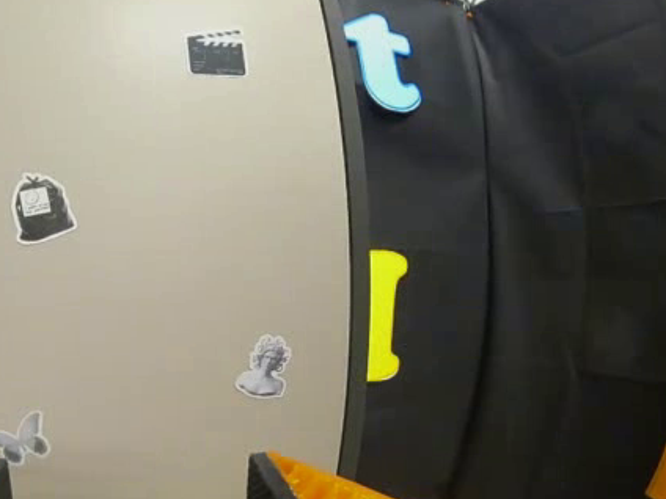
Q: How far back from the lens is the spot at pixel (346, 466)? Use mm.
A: 375 mm.
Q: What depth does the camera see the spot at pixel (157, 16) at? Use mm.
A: 336 mm.
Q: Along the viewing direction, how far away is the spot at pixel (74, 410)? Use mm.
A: 306 mm.
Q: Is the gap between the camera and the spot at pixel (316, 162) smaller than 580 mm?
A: Yes.
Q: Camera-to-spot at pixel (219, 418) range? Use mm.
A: 341 mm.
